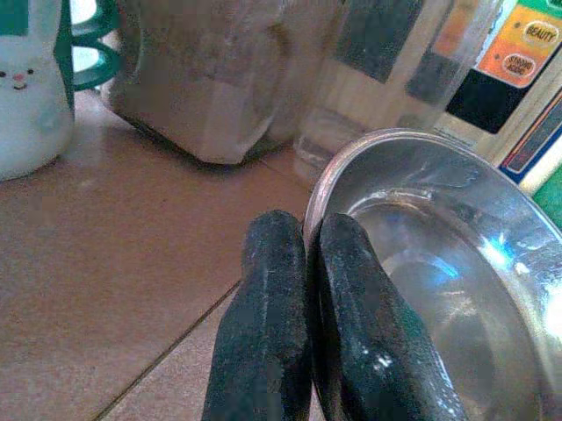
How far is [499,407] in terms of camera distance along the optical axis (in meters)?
0.142

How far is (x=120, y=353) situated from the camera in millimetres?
128

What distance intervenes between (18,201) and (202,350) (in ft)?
0.371

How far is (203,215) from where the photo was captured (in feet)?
0.643

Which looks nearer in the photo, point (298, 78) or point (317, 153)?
point (298, 78)

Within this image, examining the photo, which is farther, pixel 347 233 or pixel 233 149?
pixel 233 149

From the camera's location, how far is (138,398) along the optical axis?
0.118 meters

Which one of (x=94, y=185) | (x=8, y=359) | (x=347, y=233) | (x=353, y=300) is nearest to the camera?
(x=353, y=300)

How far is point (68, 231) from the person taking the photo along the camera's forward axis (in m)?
0.161

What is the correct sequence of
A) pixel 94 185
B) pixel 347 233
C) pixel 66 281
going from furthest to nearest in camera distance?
1. pixel 94 185
2. pixel 66 281
3. pixel 347 233

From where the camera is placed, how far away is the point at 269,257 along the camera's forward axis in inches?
2.85

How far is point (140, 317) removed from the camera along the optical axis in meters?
0.141

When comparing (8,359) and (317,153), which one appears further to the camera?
(317,153)

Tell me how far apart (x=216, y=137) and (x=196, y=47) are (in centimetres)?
4.8

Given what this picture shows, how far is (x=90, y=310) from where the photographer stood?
0.449 feet

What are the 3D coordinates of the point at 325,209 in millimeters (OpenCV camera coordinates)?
(12, -1, 100)

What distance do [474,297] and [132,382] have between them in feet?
0.505

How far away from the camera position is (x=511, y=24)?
0.217 meters

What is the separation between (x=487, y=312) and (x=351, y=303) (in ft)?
0.459

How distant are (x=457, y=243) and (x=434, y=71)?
0.116 meters

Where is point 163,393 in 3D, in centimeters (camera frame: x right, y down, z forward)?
(-4.1, 6.3, 12.2)

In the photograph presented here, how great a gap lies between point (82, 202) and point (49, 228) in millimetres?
22

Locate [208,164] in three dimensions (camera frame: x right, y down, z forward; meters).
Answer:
(-0.049, -0.031, 0.233)
